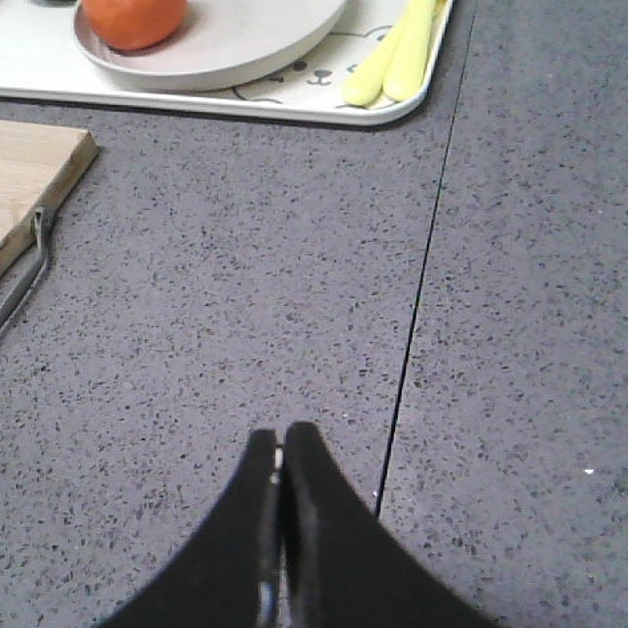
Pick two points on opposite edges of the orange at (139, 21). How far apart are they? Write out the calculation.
True size ~ 6.1 cm
Endpoints: (89, 21), (180, 21)
Apparent size = 180 - 89 = 91 px
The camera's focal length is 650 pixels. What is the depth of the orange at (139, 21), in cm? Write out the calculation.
Distance from the camera = focal length * true size / apparent size = 650 * 6.1 / 91 = 43.6 cm
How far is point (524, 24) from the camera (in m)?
0.437
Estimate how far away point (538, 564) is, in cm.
23.0
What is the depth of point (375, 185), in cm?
36.1
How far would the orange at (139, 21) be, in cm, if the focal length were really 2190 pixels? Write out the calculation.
Distance from the camera = focal length * true size / apparent size = 2190 * 6.1 / 91 = 146.8 cm
